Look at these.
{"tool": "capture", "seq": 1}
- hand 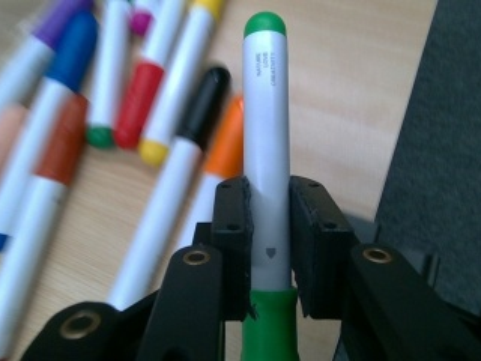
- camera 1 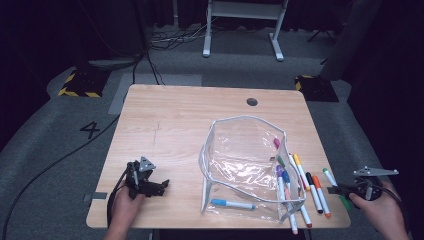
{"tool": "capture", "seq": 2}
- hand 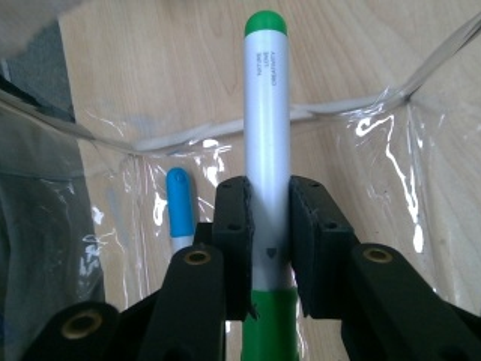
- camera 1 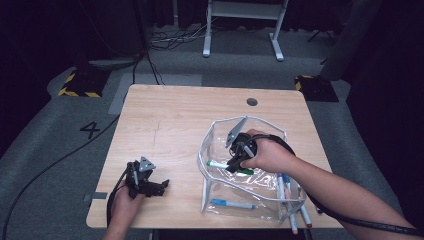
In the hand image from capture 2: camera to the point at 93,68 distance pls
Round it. Somewhere near 25 cm.
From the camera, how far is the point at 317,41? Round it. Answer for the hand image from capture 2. The camera is 23 cm from the point at 317,41.
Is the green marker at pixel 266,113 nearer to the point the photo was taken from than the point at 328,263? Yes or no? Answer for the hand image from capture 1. No
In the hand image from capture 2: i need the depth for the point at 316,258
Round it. Roughly 8 cm from the viewpoint.
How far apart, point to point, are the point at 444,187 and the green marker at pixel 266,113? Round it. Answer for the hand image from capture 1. Straight line: 89 cm.
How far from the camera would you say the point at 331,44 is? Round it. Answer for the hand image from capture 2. I'd estimate 23 cm.
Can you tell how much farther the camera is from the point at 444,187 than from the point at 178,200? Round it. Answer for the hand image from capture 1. Looks like 68 cm.
